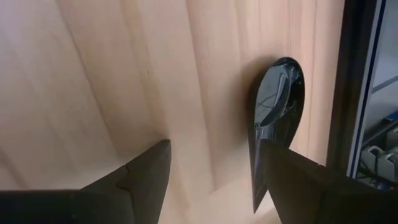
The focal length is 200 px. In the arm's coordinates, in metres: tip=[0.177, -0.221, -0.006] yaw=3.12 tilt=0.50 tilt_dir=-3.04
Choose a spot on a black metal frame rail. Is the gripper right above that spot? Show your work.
Black metal frame rail: pixel (357, 87)
Where the gripper would land: (207, 140)
Offset right in the image ≈ 0.137 m
Offset up in the image ≈ 0.022 m
Image right, in the arm's axes = (cos(yaw), sin(yaw)) = (cos(3.12), sin(3.12)) = (-1.000, 0.022)
Image up, in the arm's axes = (-sin(yaw), cos(yaw)) = (-0.022, -1.000)
Move = offset right × image right + offset up × image up = 0.137 × (-1.000, 0.022) + 0.022 × (-0.022, -1.000) = (-0.137, -0.019) m
New position = tip + move = (0.177, -0.221) + (-0.137, -0.019) = (0.040, -0.240) m
Distance to move = √((-0.137)² + (-0.019)²) = 0.138 m
Lined up (within 0.02 m)? 0.138 ≥ 0.02, so no
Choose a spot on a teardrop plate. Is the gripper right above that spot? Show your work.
Teardrop plate: pixel (277, 115)
Where the gripper would land: (207, 140)
Offset right in the image ≈ 0.048 m
Offset up in the image ≈ 0.011 m
Image right, in the arm's axes = (cos(yaw), sin(yaw)) = (cos(3.12), sin(3.12)) = (-1.000, 0.022)
Image up, in the arm's axes = (-sin(yaw), cos(yaw)) = (-0.022, -1.000)
Move = offset right × image right + offset up × image up = 0.048 × (-1.000, 0.022) + 0.011 × (-0.022, -1.000) = (-0.048, -0.010) m
New position = tip + move = (0.177, -0.221) + (-0.048, -0.010) = (0.129, -0.231) m
Distance to move = √((-0.048)² + (-0.010)²) = 0.049 m
Lined up (within 0.02 m)? 0.049 ≥ 0.02, so no
